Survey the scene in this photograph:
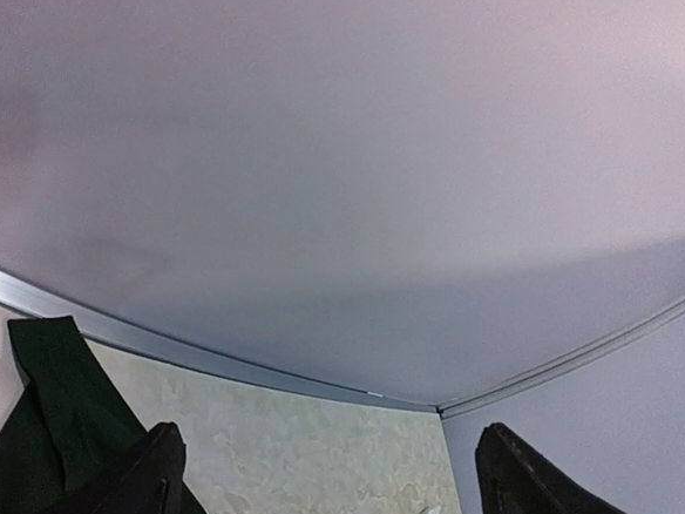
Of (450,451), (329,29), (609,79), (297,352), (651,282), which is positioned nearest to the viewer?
(329,29)

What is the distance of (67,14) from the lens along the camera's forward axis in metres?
0.098

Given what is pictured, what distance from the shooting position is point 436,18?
0.130 m

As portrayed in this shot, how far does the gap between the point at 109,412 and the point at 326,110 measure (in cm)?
21.7

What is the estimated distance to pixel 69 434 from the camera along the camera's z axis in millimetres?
183

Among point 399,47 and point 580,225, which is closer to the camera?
point 399,47

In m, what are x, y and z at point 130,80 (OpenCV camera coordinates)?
(-0.080, -0.067, 0.127)

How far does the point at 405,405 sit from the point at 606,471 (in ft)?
1.365

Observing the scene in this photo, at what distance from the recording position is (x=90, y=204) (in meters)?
0.172

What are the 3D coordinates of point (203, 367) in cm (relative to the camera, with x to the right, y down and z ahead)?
(-11.7, 9.5, 31.6)

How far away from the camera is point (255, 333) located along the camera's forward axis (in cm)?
31.8

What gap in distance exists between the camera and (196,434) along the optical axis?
27.6 cm

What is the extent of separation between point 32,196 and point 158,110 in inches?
3.49

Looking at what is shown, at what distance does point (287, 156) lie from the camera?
0.575 feet

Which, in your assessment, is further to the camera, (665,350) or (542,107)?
(665,350)

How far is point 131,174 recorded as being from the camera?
0.164 meters

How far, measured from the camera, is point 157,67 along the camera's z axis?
0.126 m

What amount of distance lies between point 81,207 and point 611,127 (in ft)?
0.972

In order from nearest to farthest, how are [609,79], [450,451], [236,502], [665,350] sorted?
[609,79] < [236,502] < [665,350] < [450,451]

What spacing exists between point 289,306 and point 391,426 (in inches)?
13.40

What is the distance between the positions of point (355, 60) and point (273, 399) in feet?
1.055

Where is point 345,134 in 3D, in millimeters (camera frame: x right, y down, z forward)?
(1, -54, 171)

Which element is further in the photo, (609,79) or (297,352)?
(297,352)
